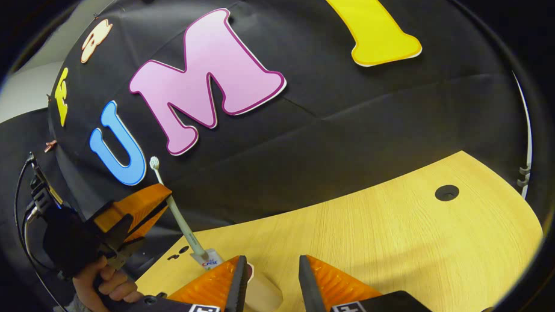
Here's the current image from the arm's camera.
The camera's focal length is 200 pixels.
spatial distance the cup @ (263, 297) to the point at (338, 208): 0.287 m
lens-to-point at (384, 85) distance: 0.319 m
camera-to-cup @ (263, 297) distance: 0.207 m
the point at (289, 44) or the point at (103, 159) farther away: The point at (103, 159)
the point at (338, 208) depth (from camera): 0.425 m
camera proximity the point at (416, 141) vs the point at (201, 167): The point at (416, 141)
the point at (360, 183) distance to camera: 0.434 m
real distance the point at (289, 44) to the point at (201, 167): 0.394 m
